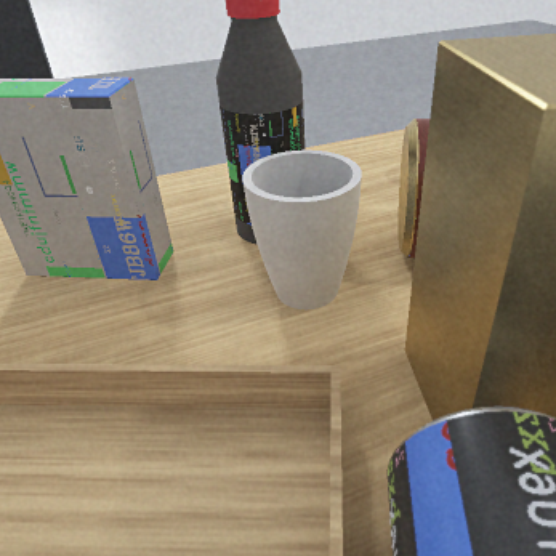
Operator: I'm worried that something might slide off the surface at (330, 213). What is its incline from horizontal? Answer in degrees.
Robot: 87 deg.
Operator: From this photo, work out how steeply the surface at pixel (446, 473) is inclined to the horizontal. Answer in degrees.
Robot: 36 deg.
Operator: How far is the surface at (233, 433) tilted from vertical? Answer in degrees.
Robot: 90 deg.
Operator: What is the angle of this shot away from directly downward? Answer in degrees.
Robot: 53 deg.
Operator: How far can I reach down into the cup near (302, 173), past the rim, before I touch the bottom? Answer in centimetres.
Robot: 7.0 cm.
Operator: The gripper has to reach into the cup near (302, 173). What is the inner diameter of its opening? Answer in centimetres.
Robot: 5.2 cm.
